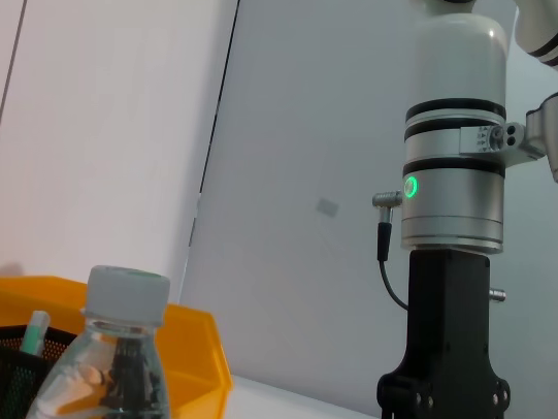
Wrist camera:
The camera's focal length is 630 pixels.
Can you tell how far point (275, 372) is from the camera?
[1] 0.599m
[2] 0.909m
=> [2] 0.909m
In this picture, how far from the camera is point (98, 220)?
[1] 0.196m
[2] 0.750m
[3] 1.468m
[4] 0.383m
=> [2] 0.750m
Looking at this photo, what's the depth of point (544, 320)?
[1] 1.724m
[2] 2.533m
[3] 1.173m
[4] 0.799m
=> [2] 2.533m
More than 1.2m between the camera and point (78, 257)?
[1] No
[2] Yes
=> [1] No
Estimate the distance between the camera and point (232, 287).
[1] 0.637m
[2] 0.944m
=> [2] 0.944m
Is point (107, 203) less than 0.4m from the camera?
[1] Yes
[2] No
=> [2] No
I want to know how far point (102, 399) is from the camera.
[1] 0.227m
[2] 0.113m
=> [1] 0.227m
